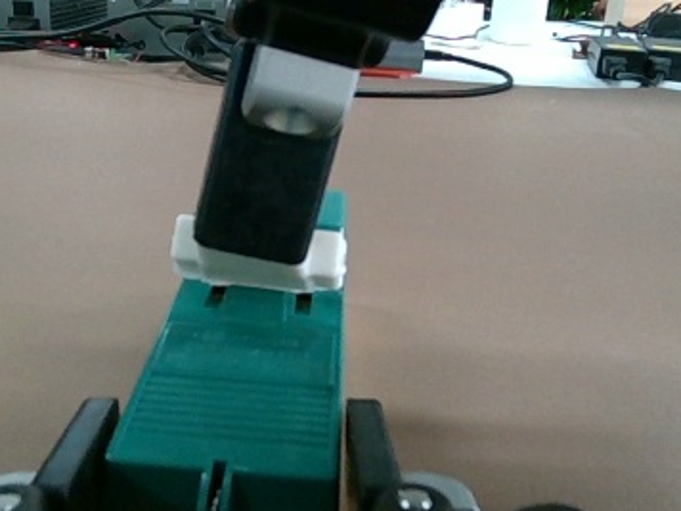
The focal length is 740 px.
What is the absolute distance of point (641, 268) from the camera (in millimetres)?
305

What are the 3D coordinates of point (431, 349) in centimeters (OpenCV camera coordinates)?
(2.8, 2.9, 23.8)

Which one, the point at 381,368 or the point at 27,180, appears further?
the point at 27,180

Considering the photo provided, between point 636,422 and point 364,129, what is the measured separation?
302 mm

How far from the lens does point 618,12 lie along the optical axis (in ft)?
3.953

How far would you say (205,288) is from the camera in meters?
0.193

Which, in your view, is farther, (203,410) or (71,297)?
(71,297)

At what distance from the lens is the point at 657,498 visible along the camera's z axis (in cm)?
18.3

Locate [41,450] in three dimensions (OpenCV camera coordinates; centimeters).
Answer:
(-7.3, 4.7, 18.1)

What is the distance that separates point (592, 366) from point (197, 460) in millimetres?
141

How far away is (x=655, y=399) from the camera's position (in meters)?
0.221

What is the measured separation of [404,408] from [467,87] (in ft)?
1.481

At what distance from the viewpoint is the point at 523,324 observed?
0.842 feet

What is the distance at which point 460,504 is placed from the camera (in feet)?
0.503

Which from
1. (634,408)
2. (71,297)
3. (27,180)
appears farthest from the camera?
(27,180)

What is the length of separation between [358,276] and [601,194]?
170 mm

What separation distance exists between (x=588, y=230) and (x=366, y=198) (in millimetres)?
102

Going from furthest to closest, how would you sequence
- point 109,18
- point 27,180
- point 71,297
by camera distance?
point 109,18, point 27,180, point 71,297

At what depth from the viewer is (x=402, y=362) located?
23.0 centimetres

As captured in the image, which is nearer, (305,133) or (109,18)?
(305,133)

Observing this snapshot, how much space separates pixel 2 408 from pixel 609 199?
0.983ft

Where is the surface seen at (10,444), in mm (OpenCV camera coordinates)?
(-81, 47, 182)

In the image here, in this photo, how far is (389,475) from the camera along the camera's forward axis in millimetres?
130
